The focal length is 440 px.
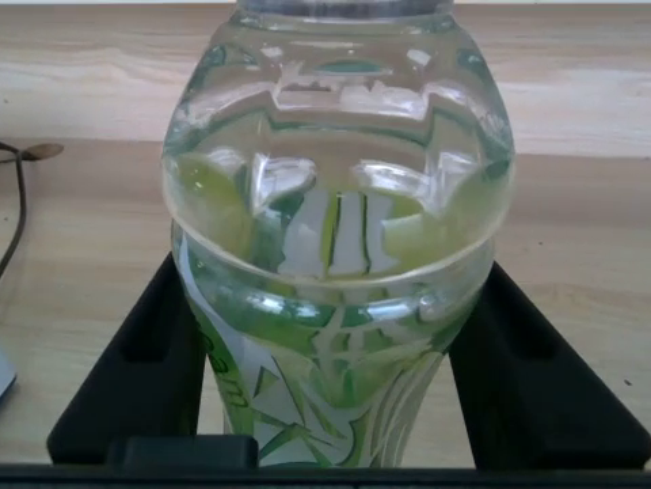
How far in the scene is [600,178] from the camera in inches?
17.59

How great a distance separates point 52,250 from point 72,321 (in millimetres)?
98

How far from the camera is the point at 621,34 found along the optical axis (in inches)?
15.45

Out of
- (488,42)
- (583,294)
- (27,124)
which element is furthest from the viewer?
(27,124)

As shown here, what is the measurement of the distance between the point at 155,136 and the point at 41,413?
1.086 feet

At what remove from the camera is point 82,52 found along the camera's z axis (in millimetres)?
432

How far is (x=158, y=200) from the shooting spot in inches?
16.71

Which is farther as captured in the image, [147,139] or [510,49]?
[147,139]

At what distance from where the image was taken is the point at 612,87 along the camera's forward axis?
1.372 ft

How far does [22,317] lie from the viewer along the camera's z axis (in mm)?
293

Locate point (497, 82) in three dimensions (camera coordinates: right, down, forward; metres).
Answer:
(0.158, -0.150, 0.420)

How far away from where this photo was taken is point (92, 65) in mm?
440

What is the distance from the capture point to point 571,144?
1.484ft

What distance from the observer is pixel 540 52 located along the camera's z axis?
0.401 metres

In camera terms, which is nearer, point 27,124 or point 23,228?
point 23,228

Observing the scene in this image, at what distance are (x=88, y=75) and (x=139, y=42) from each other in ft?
0.230

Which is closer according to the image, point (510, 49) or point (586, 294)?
point (586, 294)

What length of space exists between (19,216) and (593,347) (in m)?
0.474

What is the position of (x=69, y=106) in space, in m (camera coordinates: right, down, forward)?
(-0.282, -0.152, 0.465)

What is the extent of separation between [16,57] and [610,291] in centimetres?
58.6

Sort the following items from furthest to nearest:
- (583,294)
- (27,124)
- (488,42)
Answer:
(27,124) → (488,42) → (583,294)

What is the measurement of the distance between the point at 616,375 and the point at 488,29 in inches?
11.42

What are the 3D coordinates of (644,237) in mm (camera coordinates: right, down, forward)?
(265, -6, 387)
